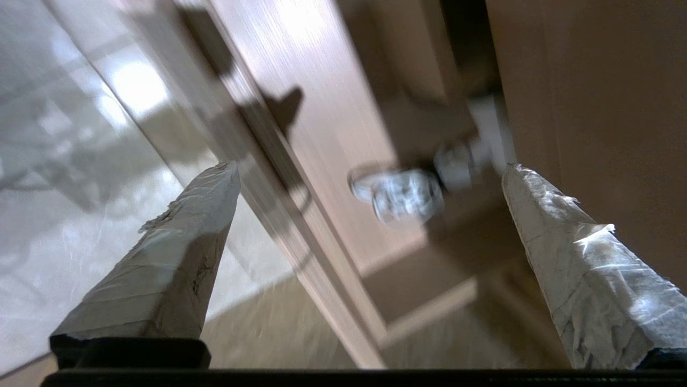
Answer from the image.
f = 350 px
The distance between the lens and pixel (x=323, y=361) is 0.607 m.
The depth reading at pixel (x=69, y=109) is 0.591 m.
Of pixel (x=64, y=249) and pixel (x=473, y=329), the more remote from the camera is pixel (x=64, y=249).
